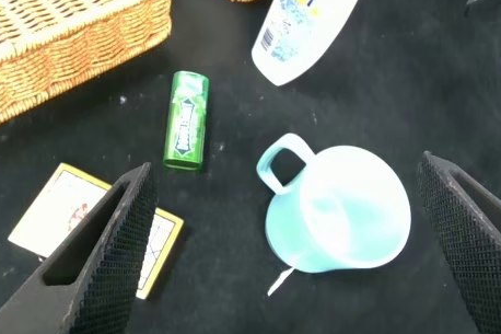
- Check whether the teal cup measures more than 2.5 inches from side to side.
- yes
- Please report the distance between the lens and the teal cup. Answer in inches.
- Approximately 11.0 inches.
